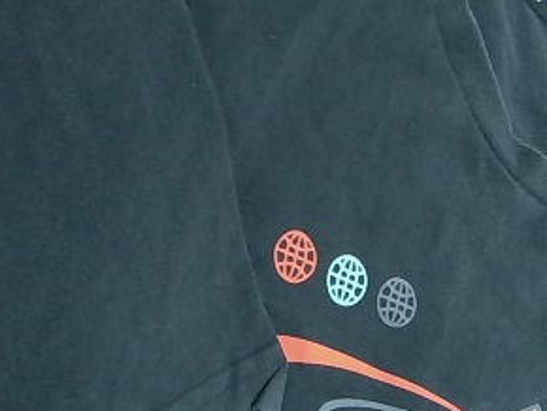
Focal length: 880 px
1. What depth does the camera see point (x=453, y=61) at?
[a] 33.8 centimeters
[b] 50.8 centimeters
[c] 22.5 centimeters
[a]
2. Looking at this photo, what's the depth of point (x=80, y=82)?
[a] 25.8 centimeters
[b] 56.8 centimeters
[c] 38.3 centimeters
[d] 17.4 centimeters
[a]
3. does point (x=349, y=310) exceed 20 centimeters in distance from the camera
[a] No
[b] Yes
[b]
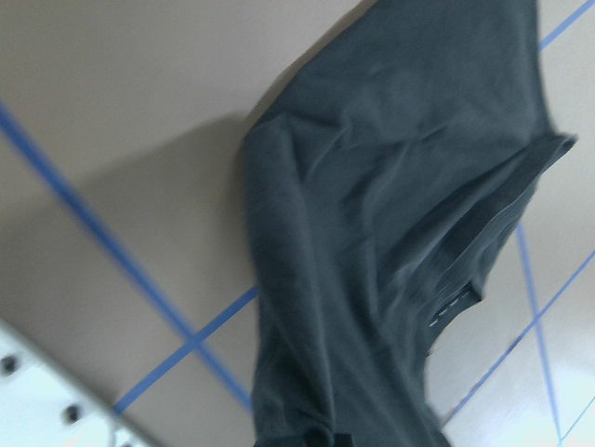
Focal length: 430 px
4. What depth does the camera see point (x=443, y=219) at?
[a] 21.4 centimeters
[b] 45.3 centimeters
[b]
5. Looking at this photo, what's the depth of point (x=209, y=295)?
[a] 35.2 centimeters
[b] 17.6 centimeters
[a]
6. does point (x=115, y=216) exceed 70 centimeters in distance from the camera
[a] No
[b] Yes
[a]
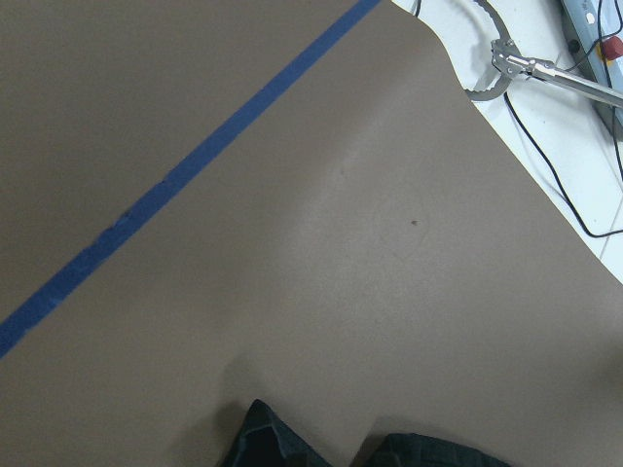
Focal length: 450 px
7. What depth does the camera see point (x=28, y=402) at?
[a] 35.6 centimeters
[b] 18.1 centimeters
[b]
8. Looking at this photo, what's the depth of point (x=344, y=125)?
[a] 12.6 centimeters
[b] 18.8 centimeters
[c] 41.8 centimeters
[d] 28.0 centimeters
[d]
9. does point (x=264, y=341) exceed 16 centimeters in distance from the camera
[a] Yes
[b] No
[a]
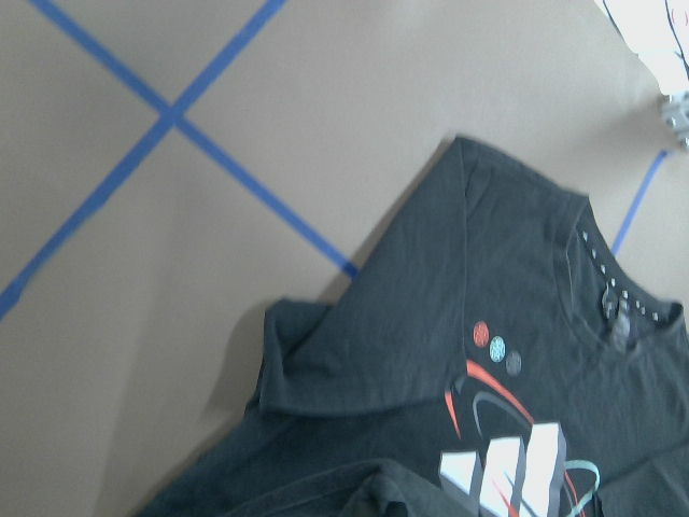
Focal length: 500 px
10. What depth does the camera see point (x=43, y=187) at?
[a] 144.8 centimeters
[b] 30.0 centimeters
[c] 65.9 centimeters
[b]
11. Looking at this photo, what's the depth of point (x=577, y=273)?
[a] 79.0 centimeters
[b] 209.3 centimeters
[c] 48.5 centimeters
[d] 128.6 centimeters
[c]
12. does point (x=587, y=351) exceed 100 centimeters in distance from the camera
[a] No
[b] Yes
[a]
